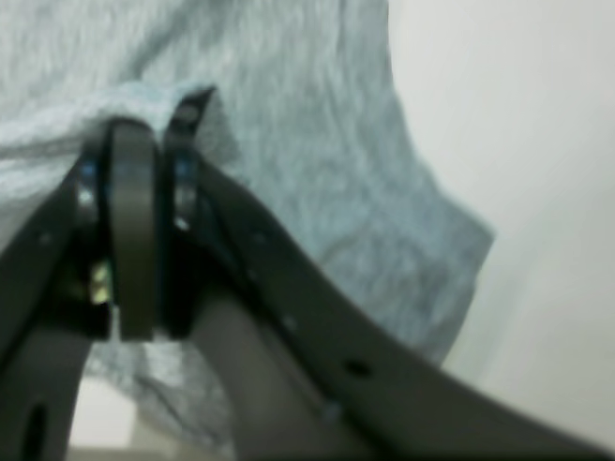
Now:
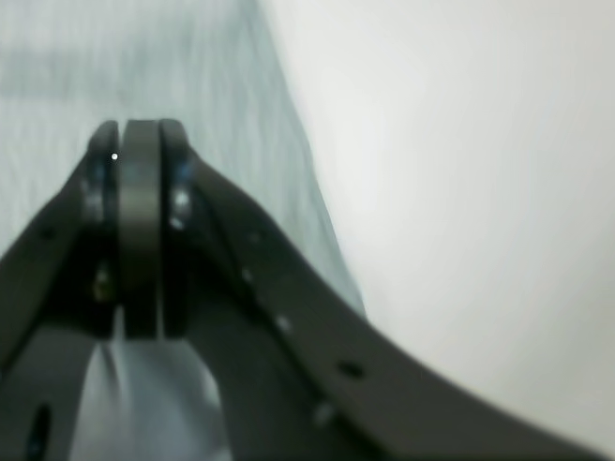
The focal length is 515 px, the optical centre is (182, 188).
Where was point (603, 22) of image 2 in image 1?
out of view
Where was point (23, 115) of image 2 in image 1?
out of view
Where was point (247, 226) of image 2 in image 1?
on the gripper
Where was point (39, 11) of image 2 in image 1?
out of view
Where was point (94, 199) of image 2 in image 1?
on the gripper
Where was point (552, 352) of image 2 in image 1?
out of view
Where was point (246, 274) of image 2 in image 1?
on the gripper
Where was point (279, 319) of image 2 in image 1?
on the gripper
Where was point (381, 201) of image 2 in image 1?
out of view
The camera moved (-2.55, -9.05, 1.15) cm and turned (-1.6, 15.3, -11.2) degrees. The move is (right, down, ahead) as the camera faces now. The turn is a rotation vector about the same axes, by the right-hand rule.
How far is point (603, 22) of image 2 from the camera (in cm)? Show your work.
Match in image 1: out of view, so can't triangulate
Depth by eye ≈ 23.3 cm
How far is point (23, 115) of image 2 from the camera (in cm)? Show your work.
Match in image 1: out of view, so can't triangulate
Depth by eye ≈ 19.0 cm
